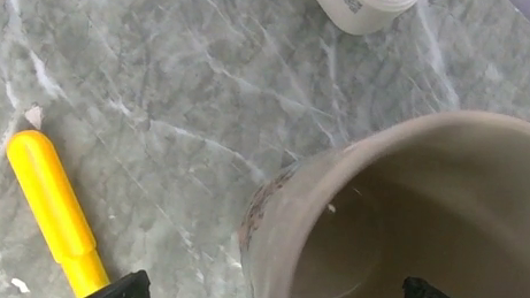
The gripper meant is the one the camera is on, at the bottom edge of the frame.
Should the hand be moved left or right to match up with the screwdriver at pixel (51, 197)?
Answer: Left.
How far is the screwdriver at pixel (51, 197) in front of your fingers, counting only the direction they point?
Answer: Approx. 6 cm.
